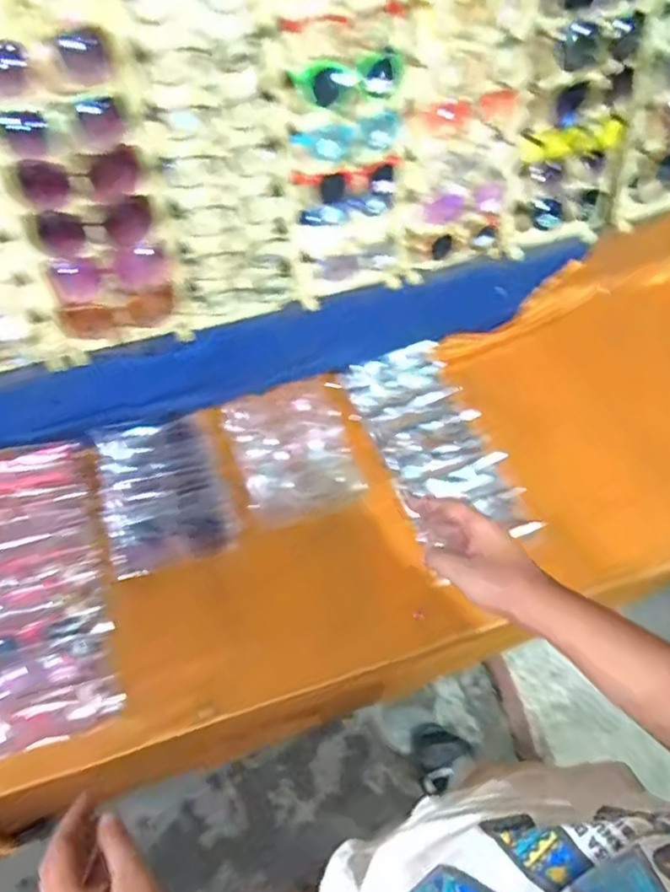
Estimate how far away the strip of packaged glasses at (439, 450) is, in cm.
88.7
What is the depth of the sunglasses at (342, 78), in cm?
71.5
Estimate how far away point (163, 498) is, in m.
0.820
